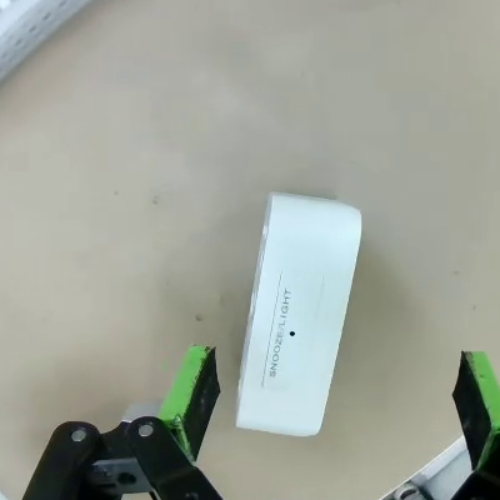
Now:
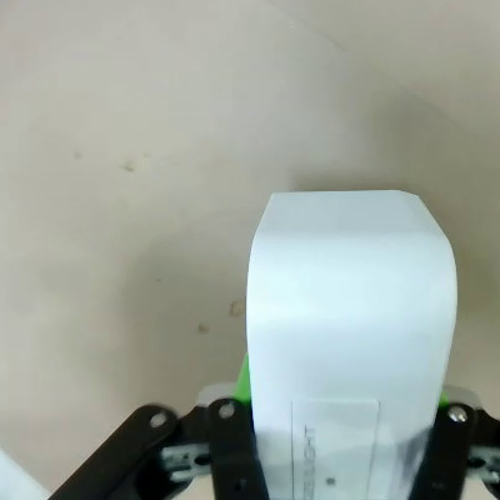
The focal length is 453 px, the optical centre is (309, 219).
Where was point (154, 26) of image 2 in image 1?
[180, 108]
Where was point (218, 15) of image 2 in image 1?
[222, 104]
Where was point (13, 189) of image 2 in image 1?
[54, 217]
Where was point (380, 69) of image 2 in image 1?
[317, 138]
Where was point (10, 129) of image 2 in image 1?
[59, 171]
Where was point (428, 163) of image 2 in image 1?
[346, 193]
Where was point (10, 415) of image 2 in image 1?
[7, 433]
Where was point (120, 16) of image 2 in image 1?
[156, 99]
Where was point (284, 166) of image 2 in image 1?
[260, 198]
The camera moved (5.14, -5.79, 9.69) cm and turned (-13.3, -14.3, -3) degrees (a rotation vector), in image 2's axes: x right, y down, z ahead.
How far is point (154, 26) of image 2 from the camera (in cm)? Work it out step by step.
Match in image 1: (180, 108)
Lens distortion: too large to triangulate
Depth: about 15.9 cm
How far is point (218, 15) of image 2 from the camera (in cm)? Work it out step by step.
Match in image 1: (222, 104)
Lens distortion: too large to triangulate
Depth: about 15.6 cm
